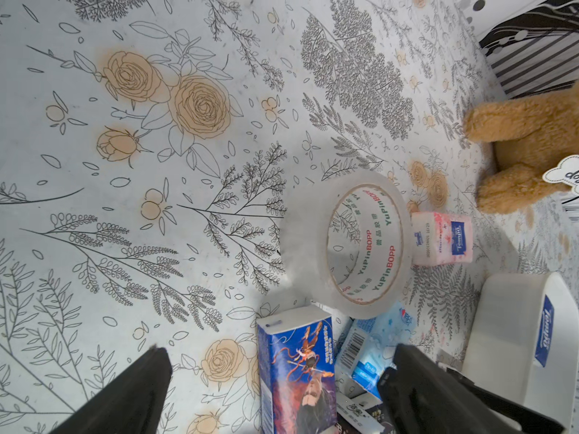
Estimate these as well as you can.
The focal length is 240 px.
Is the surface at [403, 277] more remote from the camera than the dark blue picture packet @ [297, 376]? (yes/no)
Yes
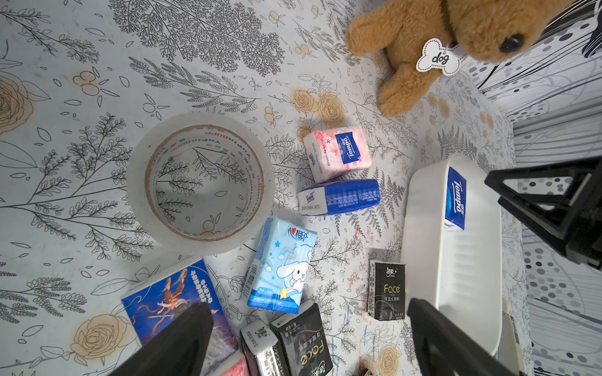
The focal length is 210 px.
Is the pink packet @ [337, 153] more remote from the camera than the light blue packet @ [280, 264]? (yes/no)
Yes
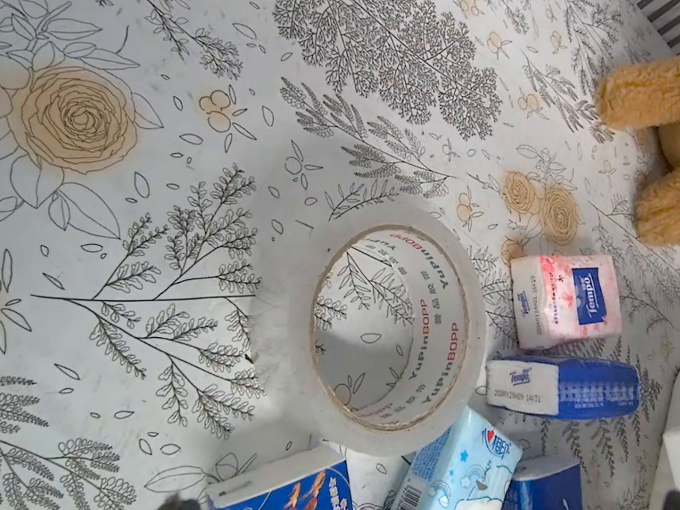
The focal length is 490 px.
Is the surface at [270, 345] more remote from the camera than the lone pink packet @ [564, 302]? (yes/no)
No
